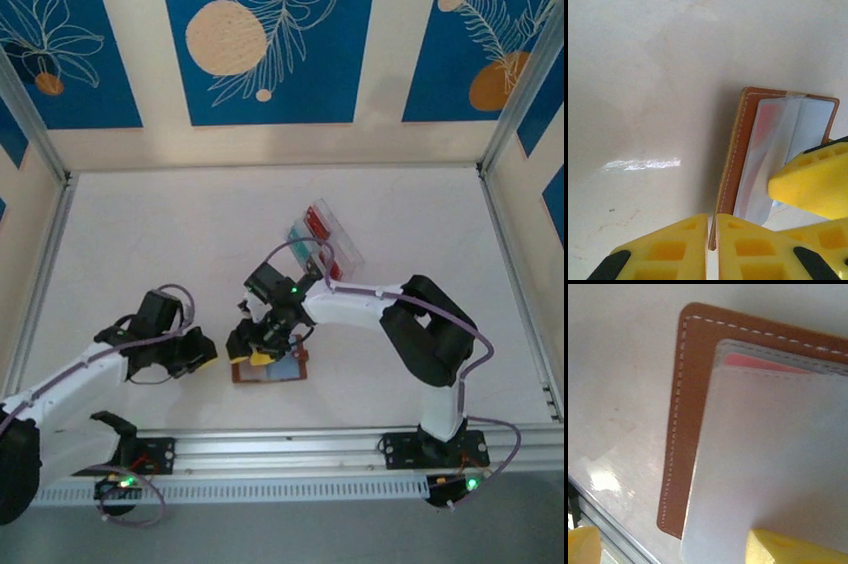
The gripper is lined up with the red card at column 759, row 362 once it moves 0.8 inches right and 2.3 inches up.
